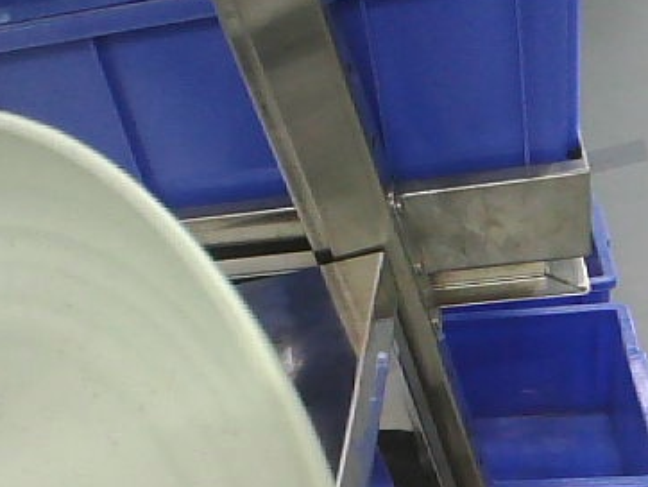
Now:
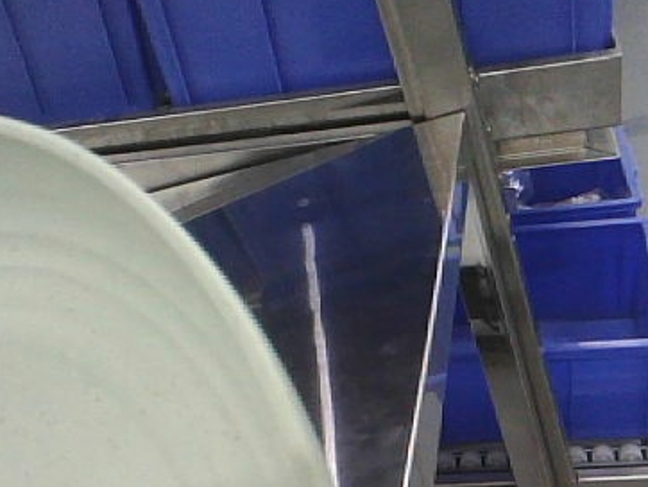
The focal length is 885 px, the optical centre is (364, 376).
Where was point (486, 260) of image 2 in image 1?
[413, 425]
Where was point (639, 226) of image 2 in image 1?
[614, 314]
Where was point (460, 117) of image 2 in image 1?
[378, 258]
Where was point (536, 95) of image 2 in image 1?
[479, 220]
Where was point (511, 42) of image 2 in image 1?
[444, 150]
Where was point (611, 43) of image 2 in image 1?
[576, 153]
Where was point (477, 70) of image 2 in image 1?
[398, 193]
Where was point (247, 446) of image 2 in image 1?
moved
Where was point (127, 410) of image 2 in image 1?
moved
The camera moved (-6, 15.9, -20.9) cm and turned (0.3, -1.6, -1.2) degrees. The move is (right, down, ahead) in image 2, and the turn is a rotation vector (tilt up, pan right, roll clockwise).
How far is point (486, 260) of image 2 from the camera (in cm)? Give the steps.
In image 1: (413, 425)
Lens distortion: small
Without the rotation = (413, 425) rotated by (-0.3, 1.6, 1.2) degrees = (437, 431)
Parallax in y = 431 − 260 = 171 px
Pixels from centre = 431 − 376 = 55 px
Depth = (focal length × move down − pixels from centre × move ahead) ÷ parallax = (885 × 15.9 − 55 × (-20.9)) ÷ 171 = (14071.5 − (-1149.5)) ÷ 171 = 15221 ÷ 171 = 89.0 cm
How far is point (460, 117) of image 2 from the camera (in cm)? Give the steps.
In image 1: (378, 258)
Lens distortion: small
Without the rotation = (378, 258) rotated by (-0.3, 1.6, 1.2) degrees = (405, 263)
Parallax in y = 263 − 117 = 146 px
Pixels from centre = 263 − 376 = -113 px
Depth = (focal length × move down − pixels from centre × move ahead) ÷ parallax = (885 × 15.9 − (-113) × (-20.9)) ÷ 146 = (14071.5 − 2361.7) ÷ 146 = 11709.8 ÷ 146 = 80.2 cm
